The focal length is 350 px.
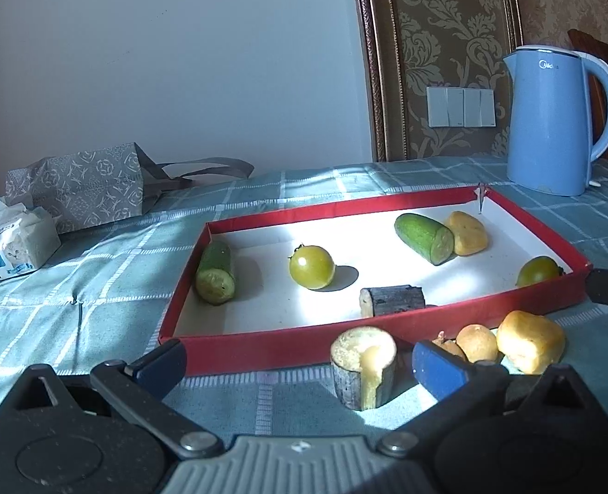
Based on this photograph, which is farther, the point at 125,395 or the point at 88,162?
the point at 88,162

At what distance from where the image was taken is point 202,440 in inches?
2.32

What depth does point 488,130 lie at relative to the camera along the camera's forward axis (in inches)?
27.13

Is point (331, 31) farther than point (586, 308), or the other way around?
point (331, 31)

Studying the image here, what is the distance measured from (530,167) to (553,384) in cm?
49.6

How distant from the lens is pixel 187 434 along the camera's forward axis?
61 millimetres

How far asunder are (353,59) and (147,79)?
0.465 m

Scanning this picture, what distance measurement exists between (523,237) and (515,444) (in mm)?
301

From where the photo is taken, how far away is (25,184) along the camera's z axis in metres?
0.440

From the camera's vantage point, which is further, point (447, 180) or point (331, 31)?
point (331, 31)

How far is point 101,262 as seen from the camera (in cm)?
37.6

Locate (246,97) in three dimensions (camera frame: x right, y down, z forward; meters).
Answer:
(-0.126, -0.327, 0.697)

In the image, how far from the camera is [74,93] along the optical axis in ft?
2.165

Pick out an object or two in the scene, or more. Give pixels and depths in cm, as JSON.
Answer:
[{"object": "red tray", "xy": [264, 341], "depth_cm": 18.7}, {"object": "tissue pack", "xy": [11, 242], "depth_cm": 35.1}, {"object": "yellow-green tomato", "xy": [311, 266], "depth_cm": 26.0}, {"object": "grey patterned bag", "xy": [80, 186], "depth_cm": 47.4}, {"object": "dark-skinned stub", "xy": [392, 299], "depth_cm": 19.8}]

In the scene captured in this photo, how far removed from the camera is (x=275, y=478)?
0.161ft

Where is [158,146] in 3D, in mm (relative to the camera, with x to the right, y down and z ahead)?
(-340, -239, 736)

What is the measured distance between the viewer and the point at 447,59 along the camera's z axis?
62.1cm

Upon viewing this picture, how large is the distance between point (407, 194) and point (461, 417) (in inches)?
12.60
